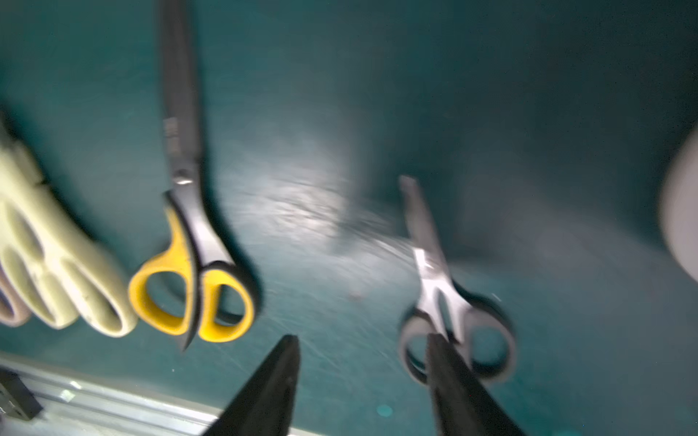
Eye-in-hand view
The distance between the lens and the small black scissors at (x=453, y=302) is 123mm.
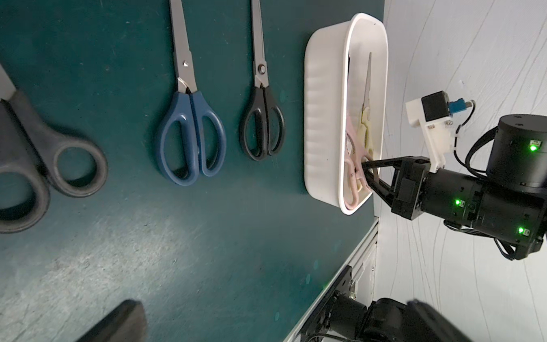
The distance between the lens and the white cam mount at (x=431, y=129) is 338mm.
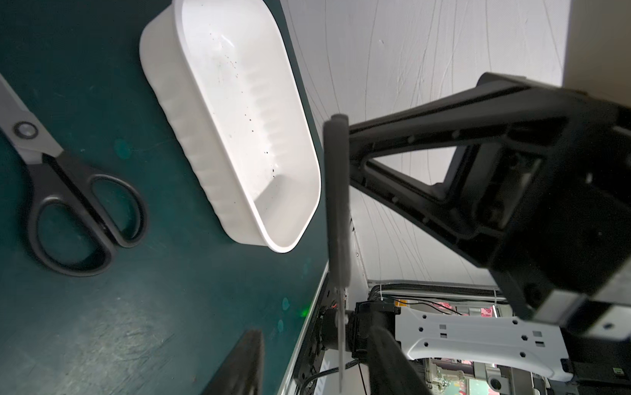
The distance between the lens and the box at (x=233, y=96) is 314mm.
